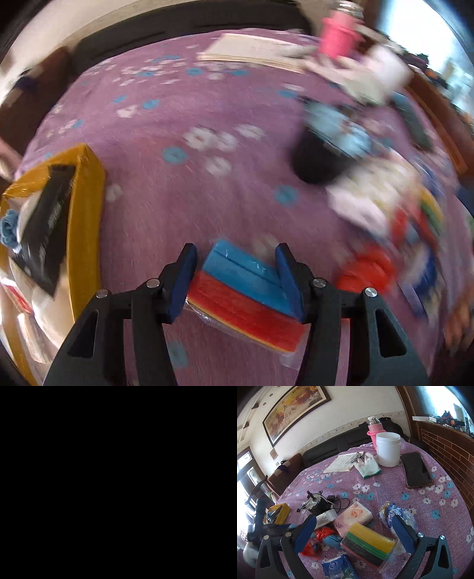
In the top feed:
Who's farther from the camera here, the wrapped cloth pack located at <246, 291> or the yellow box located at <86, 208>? the yellow box
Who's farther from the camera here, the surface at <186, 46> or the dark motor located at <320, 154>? the surface at <186, 46>
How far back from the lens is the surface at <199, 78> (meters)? 0.228 m
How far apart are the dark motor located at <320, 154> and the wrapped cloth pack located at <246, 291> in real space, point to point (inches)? 4.3 in
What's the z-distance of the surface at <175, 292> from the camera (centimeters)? 7.4 cm
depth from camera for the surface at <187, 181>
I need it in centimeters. 15.3 cm
